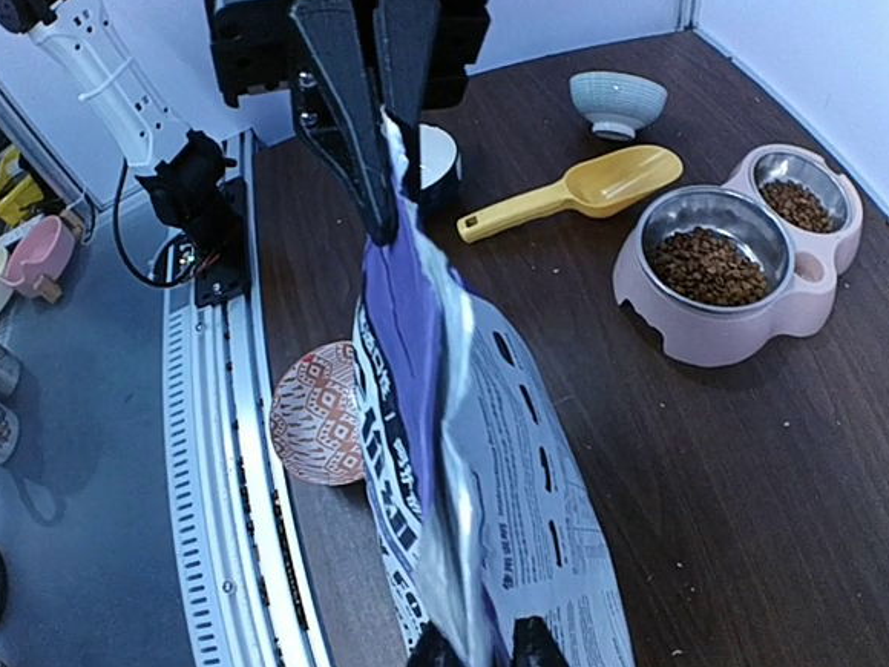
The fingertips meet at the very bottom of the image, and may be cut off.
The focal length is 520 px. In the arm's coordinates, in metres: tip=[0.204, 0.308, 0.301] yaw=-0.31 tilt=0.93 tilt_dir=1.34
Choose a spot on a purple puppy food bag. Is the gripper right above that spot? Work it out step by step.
Purple puppy food bag: at (462, 448)
Where the gripper would land: (486, 638)
Offset right in the image ~ -0.003 m
Offset up in the image ~ 0.035 m
Image right, in the arm's axes = (cos(yaw), sin(yaw)) = (cos(-0.31), sin(-0.31)) = (0.952, -0.305)
Image up, in the arm's axes = (-sin(yaw), cos(yaw)) = (0.305, 0.952)
Move = offset right * image right + offset up * image up = -0.003 * (0.952, -0.305) + 0.035 * (0.305, 0.952) = (0.008, 0.034) m
Target = tip + move = (0.204, 0.308) + (0.008, 0.034) = (0.212, 0.342) m
Distance to move = sqrt(0.008**2 + 0.034**2) = 0.035 m
Lined up (within 0.02 m)? 0.035 >= 0.02, so no
